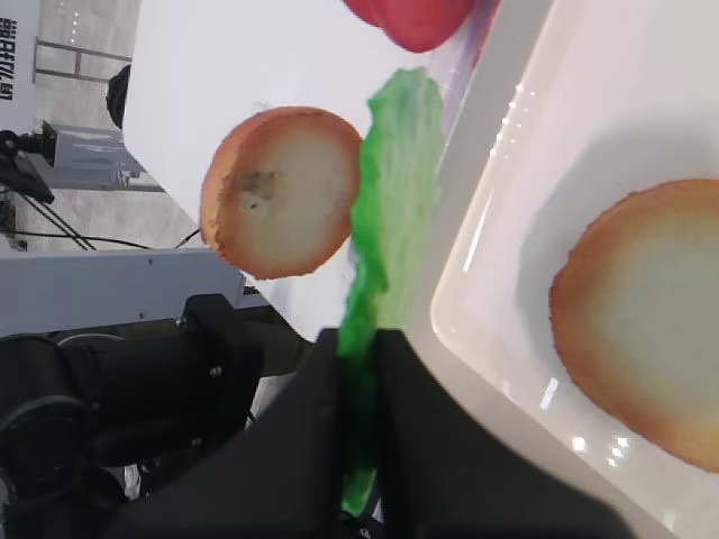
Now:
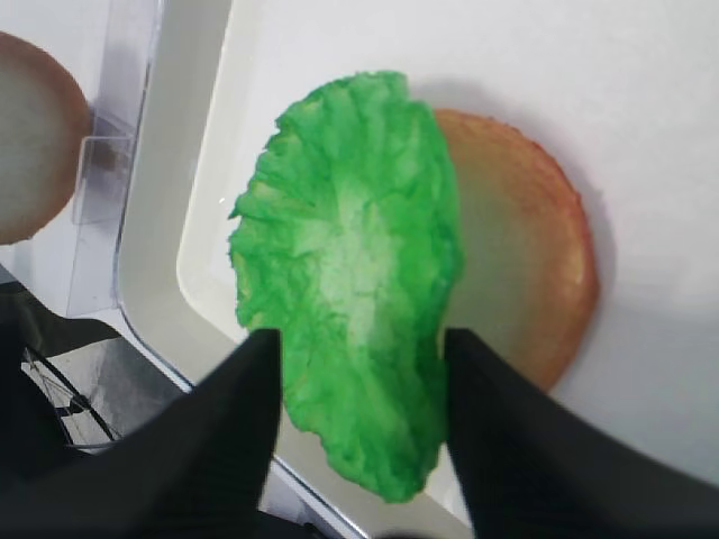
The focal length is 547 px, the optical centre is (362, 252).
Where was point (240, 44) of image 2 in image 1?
[520, 121]
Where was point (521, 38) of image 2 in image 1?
out of view
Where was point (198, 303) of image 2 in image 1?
[448, 340]
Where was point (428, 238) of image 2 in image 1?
out of view
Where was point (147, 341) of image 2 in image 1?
hidden
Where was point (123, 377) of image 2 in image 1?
hidden
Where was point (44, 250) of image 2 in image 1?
[302, 284]
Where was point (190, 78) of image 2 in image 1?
[473, 148]
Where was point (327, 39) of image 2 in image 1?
[612, 119]
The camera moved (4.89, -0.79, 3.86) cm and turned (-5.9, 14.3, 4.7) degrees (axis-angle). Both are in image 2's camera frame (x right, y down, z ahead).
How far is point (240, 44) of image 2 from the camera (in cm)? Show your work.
Match in image 1: (520, 121)
Lens distortion: small
Without the rotation = (520, 121) rotated by (5.9, -14.3, -4.7) degrees = (369, 59)
Shift in x = 369 - 240 = 129 px
Pixels from centre = 369 - 362 = 7 px
Depth = (focal length * move right - pixels from centre * move ahead) / shift = (547 * 4.89 - 7 * 3.86) / 129 = (2674.83 - 27.02) / 129 = 2647.81 / 129 = 20.5 cm
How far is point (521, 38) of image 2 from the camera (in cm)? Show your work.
Match in image 1: out of view, so can't triangulate
Depth by eye ~ 15.5 cm
